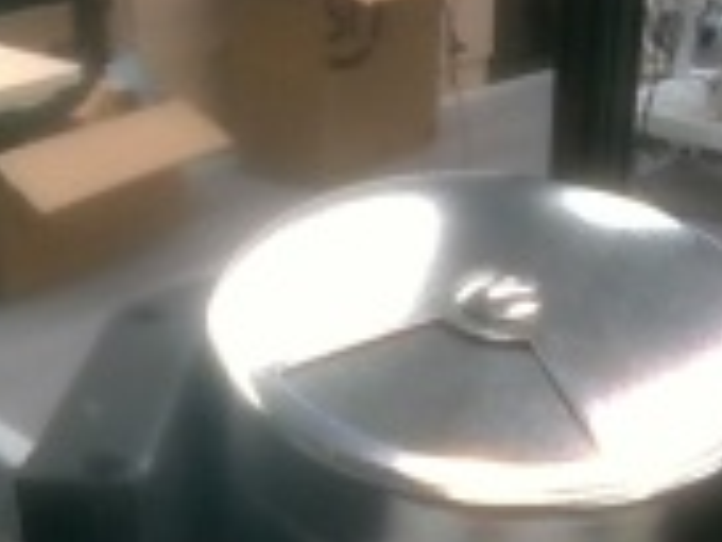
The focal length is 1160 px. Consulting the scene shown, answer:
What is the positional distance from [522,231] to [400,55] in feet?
9.334

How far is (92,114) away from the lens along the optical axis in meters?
2.393

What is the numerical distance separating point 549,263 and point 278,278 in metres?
0.021

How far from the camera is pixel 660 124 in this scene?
2761mm

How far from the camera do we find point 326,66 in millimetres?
2700

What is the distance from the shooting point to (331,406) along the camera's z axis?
7.2 cm

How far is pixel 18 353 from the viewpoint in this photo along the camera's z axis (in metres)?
2.086

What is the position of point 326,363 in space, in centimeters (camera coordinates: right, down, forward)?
(-0.2, 0.6, 7.6)

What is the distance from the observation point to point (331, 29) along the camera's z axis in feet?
8.787

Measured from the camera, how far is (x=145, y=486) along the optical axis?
71mm

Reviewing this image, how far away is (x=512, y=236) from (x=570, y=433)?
0.024 meters

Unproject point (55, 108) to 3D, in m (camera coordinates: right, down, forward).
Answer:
(-0.629, -0.331, 2.396)

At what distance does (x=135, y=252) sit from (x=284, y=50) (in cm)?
63.3

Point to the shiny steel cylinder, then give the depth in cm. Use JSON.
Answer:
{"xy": [496, 496], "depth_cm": 6.7}

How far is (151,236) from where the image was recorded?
2.549 metres
